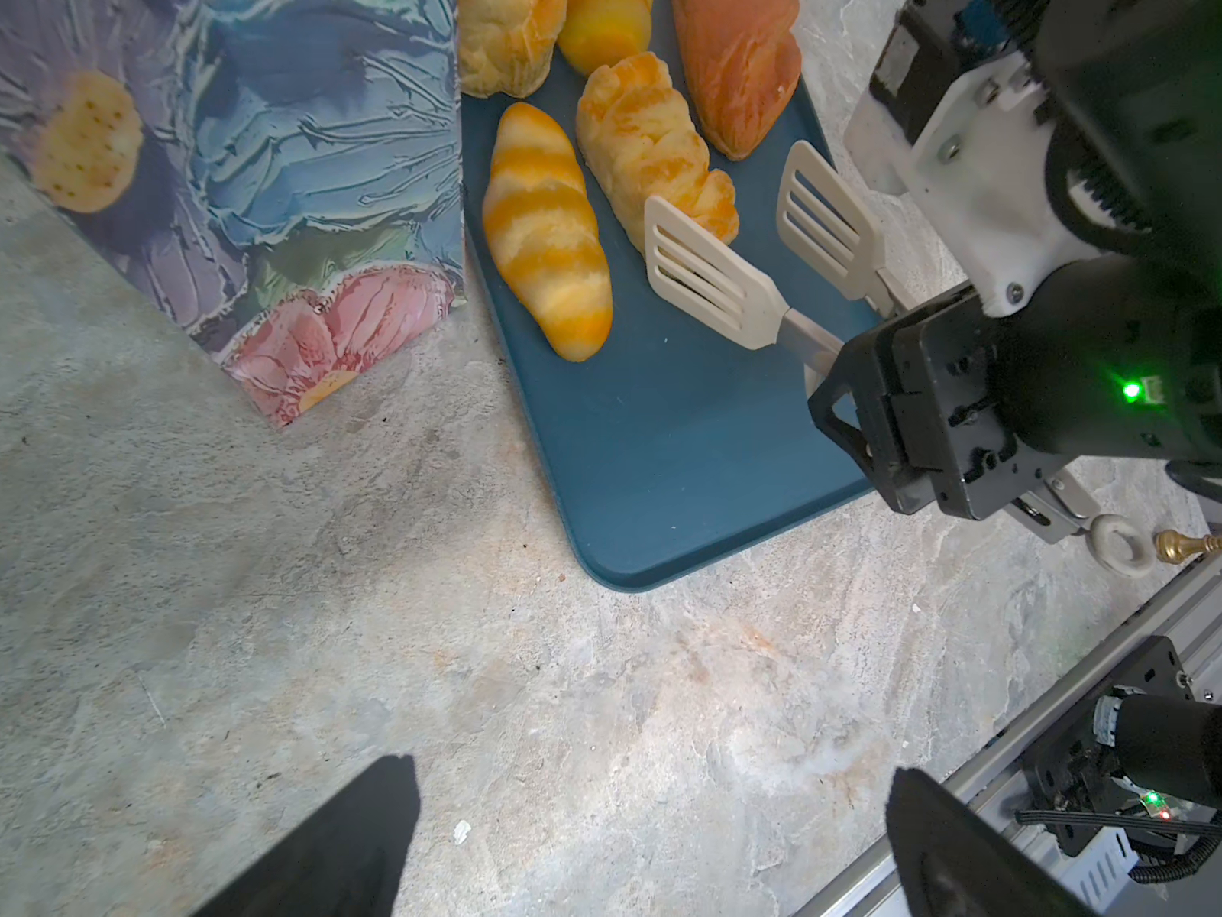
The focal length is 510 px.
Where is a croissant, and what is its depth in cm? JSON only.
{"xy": [645, 150], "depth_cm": 27.9}
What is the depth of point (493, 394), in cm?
27.7
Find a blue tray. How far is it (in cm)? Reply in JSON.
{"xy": [686, 456], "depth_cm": 30.7}
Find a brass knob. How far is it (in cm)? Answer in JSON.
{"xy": [1175, 545], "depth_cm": 45.5}
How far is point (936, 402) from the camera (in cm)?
16.2
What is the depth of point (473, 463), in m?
0.27
